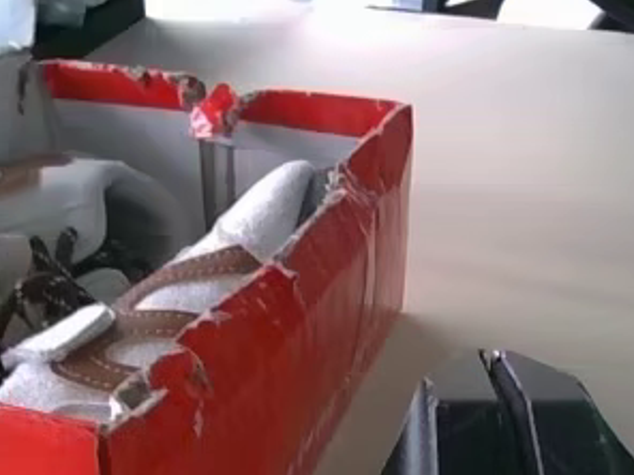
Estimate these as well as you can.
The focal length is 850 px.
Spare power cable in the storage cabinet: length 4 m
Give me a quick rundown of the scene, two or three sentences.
A worn red box with torn edges sits on a pale surface, with white and brown shoes inside it. A dark gripper shows at the bottom right. The area to the right of the box is mostly bare, with some blurry clutter along the top edge.
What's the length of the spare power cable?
The spare power cable is 4 m long.
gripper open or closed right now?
Looks closed.
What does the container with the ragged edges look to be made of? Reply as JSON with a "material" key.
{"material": "cardboard"}
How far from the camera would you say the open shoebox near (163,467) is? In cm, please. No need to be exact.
15cm
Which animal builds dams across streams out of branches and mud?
Beavers build dams out of branches and mud.
